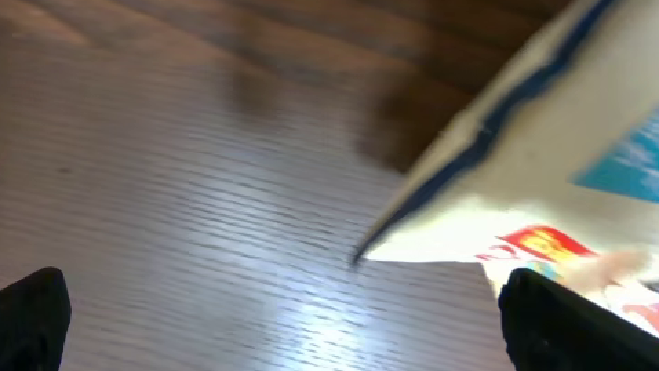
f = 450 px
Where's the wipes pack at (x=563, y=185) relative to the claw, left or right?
Right
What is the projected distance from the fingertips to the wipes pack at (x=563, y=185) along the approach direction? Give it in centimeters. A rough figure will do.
2 cm
